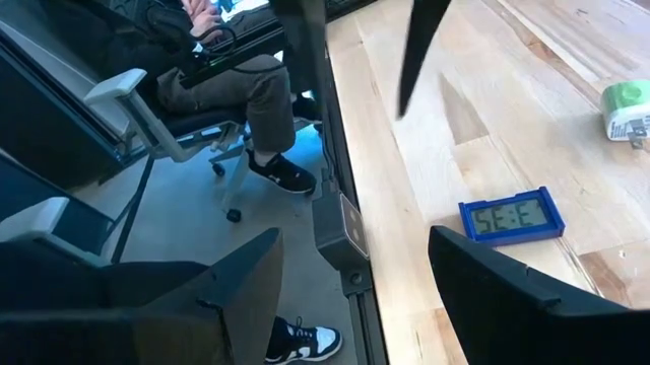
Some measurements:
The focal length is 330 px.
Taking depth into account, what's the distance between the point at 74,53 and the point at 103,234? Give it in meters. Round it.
Around 1.24 meters, point to point.
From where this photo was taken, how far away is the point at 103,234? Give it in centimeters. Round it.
The camera is 188 centimeters from the point at 103,234.
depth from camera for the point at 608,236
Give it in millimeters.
Estimated at 217 millimeters.
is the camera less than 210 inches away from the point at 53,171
Yes.
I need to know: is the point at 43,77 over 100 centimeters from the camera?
Yes.
